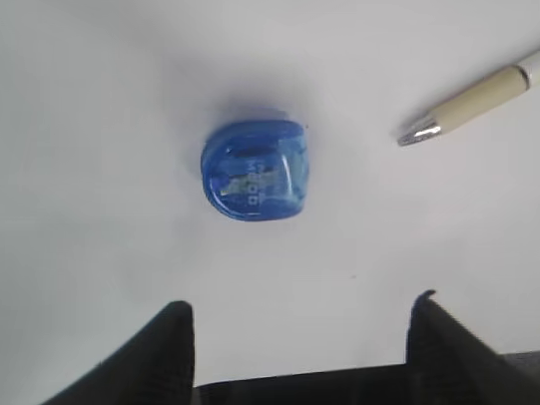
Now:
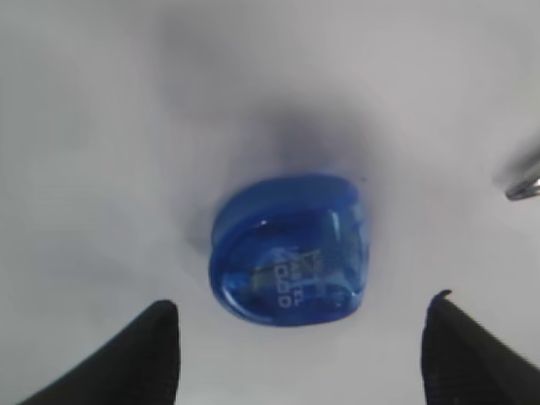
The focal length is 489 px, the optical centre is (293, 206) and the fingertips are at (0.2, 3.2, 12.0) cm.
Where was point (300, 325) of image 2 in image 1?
[262, 220]
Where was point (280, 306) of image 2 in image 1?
[249, 204]
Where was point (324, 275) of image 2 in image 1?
[279, 184]
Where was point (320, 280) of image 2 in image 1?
[276, 187]
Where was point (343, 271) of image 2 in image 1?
[291, 183]
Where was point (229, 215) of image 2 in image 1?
[216, 139]
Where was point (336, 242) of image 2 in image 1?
[288, 162]
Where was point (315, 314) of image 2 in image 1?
[272, 213]
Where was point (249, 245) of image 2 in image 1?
[231, 158]
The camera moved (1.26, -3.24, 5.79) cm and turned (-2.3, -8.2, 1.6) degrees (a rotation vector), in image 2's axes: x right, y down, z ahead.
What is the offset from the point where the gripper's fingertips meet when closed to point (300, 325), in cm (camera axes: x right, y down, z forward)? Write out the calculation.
In image 1: (262, 220)
Lens distortion: small
Corrected for the turn = (262, 220) rotated by (2.3, 8.2, -1.6) degrees = (332, 200)
Parallax in y = 200 − 325 = -125 px
Pixels from centre = 200 − 206 = -6 px
Depth = (focal length × move down − pixels from centre × move ahead) ÷ parallax = (489 × (-3.24) − (-6) × 5.79) ÷ (-125) = (-1584.36 − (-34.74)) ÷ (-125) = -1549.62 ÷ (-125) = 12.4 cm
Right of the camera = (x − centre x) × depth ÷ focal length = (300 − 293) × 12.4 ÷ 489 = 0.2 cm
Down from the camera = (y − centre y) × depth ÷ focal length = (325 − 206) × 12.4 ÷ 489 = 3.0 cm
Offset = (right, down, depth) − fingertips = (0.2, 3.0, 12.4) − (0.2, 3.2, 12.0) = (0.0, -0.2, 0.4) cm
Is that point where the fingertips would close? yes
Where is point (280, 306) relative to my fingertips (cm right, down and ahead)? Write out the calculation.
In image 1: (249, 204)
Lens distortion: small
Corrected for the turn = (249, 204) rotated by (2.3, 8.2, -1.6) degrees = (319, 185)
Parallax in y = 185 − 306 = -121 px
Pixels from centre = 185 − 206 = -21 px
Depth = (focal length × move down − pixels from centre × move ahead) ÷ parallax = (489 × (-3.24) − (-21) × 5.79) ÷ (-121) = (-1584.36 − (-121.59)) ÷ (-121) = -1462.77 ÷ (-121) = 12.1 cm
Right of the camera = (x − centre x) × depth ÷ focal length = (280 − 293) × 12.1 ÷ 489 = -0.3 cm
Down from the camera = (y − centre y) × depth ÷ focal length = (306 − 206) × 12.1 ÷ 489 = 2.5 cm
Offset = (right, down, depth) − fingertips = (-0.3, 2.5, 12.1) − (0.2, 3.2, 12.0) = (-0.5, -0.7, 0.1) cm
Is that point where the fingertips would close? yes
